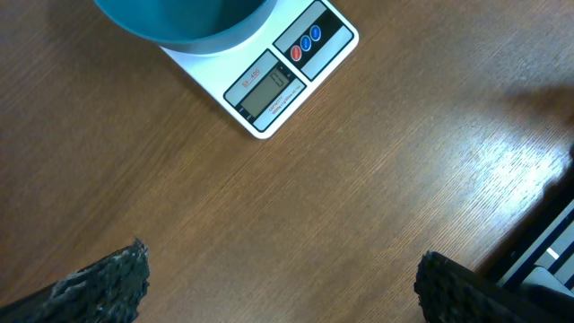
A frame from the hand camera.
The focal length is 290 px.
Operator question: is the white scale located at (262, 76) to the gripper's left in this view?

yes

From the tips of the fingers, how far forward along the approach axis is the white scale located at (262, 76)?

around 233 millimetres

